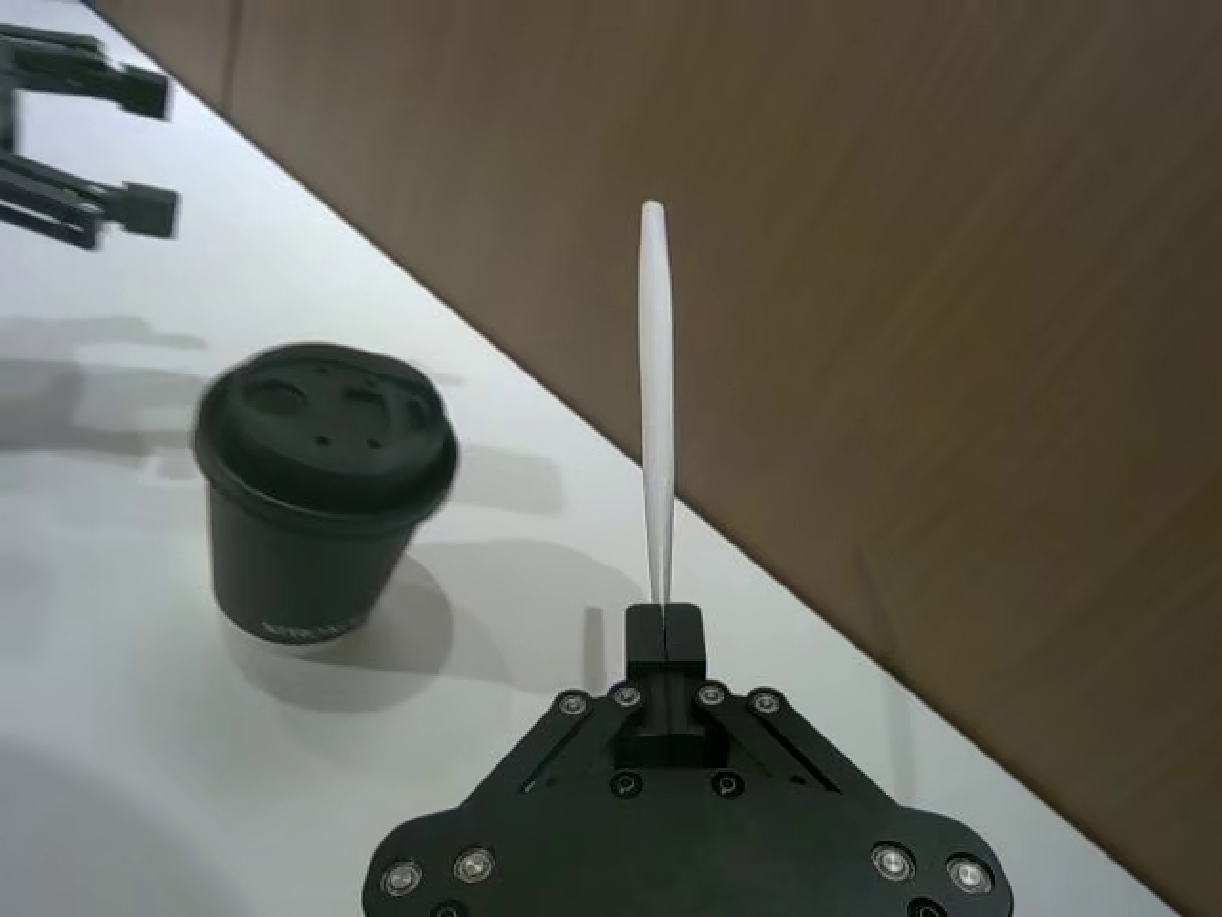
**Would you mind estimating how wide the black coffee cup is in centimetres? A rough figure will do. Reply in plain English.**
8 cm

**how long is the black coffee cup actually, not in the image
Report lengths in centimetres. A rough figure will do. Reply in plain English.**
around 11 cm

